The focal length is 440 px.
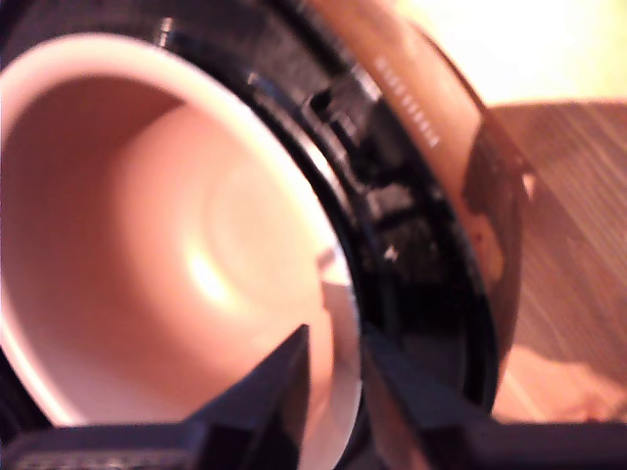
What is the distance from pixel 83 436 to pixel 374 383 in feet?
0.22

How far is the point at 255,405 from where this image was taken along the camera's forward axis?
0.09 m

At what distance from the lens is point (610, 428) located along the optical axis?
5.5cm

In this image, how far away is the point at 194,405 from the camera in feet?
0.68

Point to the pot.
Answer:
[146, 245]

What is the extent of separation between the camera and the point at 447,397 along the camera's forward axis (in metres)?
0.09

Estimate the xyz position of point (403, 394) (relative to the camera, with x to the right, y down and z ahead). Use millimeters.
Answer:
(17, 32, 88)

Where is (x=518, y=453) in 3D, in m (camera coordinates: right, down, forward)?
(0.024, 0.026, 0.052)

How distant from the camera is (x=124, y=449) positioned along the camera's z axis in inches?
2.20

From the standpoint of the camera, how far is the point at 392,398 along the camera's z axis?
90 millimetres

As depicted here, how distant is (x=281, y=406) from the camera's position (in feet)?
0.30

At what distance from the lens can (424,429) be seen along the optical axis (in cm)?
7.2
